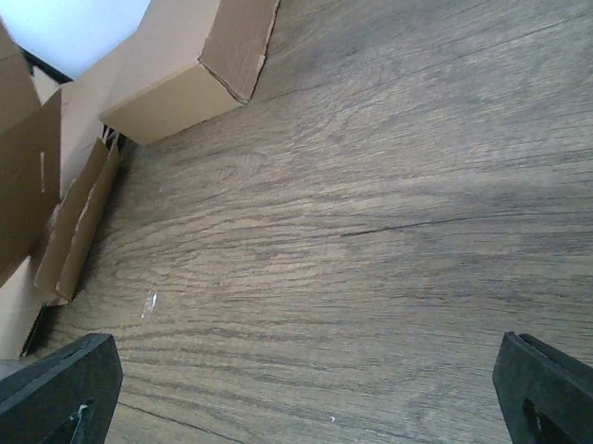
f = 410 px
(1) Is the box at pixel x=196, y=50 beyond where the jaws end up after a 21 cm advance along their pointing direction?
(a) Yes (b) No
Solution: a
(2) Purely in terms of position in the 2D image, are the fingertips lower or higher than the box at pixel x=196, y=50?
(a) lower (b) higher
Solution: a
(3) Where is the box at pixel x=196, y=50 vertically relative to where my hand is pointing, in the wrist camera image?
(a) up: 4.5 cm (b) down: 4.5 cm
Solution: a
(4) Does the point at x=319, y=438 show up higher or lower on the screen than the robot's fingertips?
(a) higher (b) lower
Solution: b
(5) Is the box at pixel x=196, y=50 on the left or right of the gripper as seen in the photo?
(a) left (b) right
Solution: a
